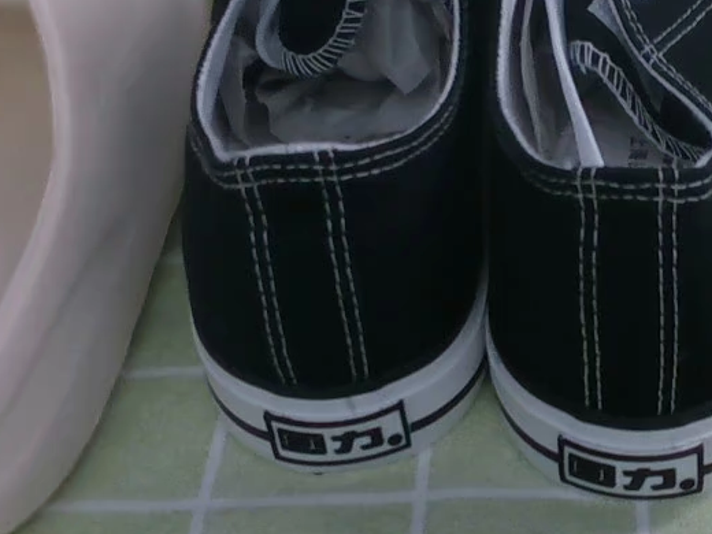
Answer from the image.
- How far from the camera would you say point (547, 93) is?
- 232 mm
- Camera-to-point (430, 364) range?
- 259 mm
- I want to know how far point (122, 26) is from the camera.
- 341 mm
- Tell me how far into the scene point (289, 232) sits, measured from the camera.
- 231 mm
- Say the depth of point (419, 430).
- 272 mm
- More than 370 mm between the camera and point (592, 525)? Write 1 for yes and 0 for no.
- 0
